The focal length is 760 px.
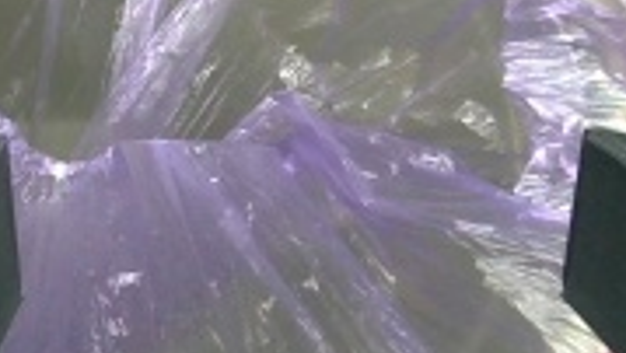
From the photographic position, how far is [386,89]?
0.20 m

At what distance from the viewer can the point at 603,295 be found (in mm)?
94

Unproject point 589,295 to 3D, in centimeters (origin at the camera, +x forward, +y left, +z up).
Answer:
(9.7, -3.3, -1.4)

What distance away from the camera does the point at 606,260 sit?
93mm

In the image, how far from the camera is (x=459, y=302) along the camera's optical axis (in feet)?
0.44

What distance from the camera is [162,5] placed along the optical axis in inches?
8.18

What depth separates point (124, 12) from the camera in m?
0.21

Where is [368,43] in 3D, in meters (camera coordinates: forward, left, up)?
(0.210, -0.015, 0.037)

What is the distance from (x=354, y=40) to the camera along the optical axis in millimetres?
212

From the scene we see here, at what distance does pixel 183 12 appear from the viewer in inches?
8.12

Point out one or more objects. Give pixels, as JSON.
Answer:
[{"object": "crinkled bag", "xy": [187, 274]}]
